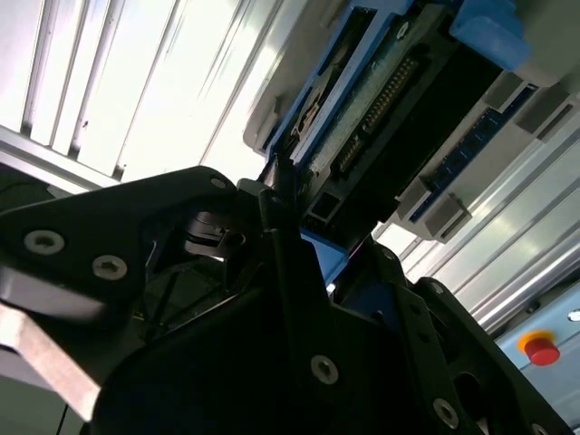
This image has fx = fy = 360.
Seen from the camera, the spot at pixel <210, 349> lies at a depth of sixty-six millimetres.
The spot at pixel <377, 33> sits one hundred twenty millimetres from the camera.
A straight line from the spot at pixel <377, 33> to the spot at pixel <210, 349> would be one hundred eleven millimetres long.
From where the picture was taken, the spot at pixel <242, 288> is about ninety-three millimetres away.
